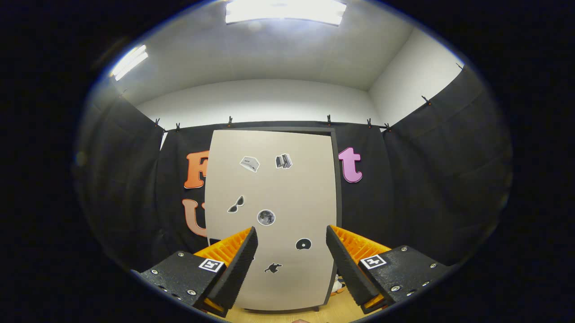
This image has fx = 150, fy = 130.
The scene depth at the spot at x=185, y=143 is 108.2 centimetres.
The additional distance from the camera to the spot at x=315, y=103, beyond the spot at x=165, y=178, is 74.9 centimetres.
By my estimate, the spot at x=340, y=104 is 171.0 centimetres from the camera.
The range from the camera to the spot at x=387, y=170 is 105.3 centimetres.
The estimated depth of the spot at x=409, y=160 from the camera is 86.7 centimetres.
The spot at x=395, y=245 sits 80.0 centimetres from the camera.
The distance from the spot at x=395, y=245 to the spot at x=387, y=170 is 74.1 centimetres.
